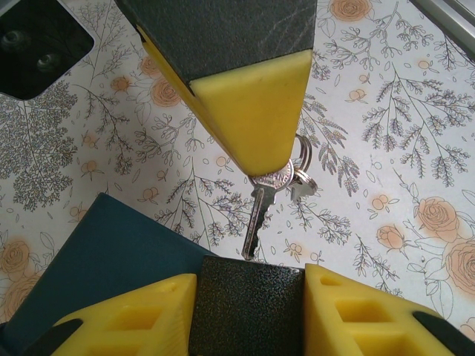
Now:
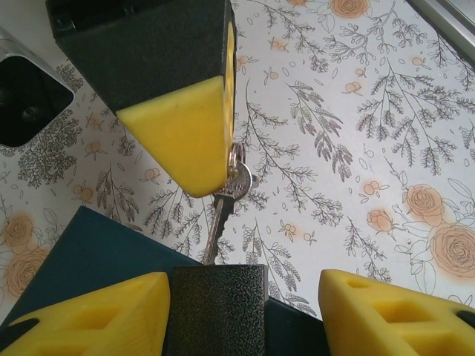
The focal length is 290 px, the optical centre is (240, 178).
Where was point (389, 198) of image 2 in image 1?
[399, 213]
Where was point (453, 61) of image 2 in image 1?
[463, 63]
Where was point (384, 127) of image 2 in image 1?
[391, 137]
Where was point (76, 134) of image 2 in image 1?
[71, 153]
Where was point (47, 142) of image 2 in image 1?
[42, 162]
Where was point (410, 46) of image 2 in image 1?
[416, 48]
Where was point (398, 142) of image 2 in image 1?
[406, 152]
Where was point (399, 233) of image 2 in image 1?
[412, 251]
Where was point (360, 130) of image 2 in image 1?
[366, 140]
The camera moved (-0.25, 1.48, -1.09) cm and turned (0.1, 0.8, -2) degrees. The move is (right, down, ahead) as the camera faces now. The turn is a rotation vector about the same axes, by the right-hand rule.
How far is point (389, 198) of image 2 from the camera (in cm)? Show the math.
Same point in image 1: (399, 213)
Lens distortion: small
With the camera's turn undone = (399, 213) rotated by (-0.1, -0.8, 2) degrees = (392, 219)
Shift in y = 219 − 198 = 21 px
Pixels from centre = 219 − 178 = 41 px
Depth = (focal length × move down − pixels from centre × move ahead) ÷ shift = (290 × 1.48 − 41 × (-1.09)) ÷ 21 = (429.2 − (-44.69)) ÷ 21 = 473.89 ÷ 21 = 22.6 cm
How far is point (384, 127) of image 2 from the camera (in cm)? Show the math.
Same point in image 1: (391, 137)
Lens distortion: small
With the camera's turn undone = (391, 137) rotated by (-0.1, -0.8, 2) degrees = (387, 143)
Shift in y = 143 − 127 = 16 px
Pixels from centre = 143 − 178 = -35 px
Depth = (focal length × move down − pixels from centre × move ahead) ÷ shift = (290 × 1.48 − (-35) × (-1.09)) ÷ 16 = (429.2 − 38.15) ÷ 16 = 391.05 ÷ 16 = 24.4 cm
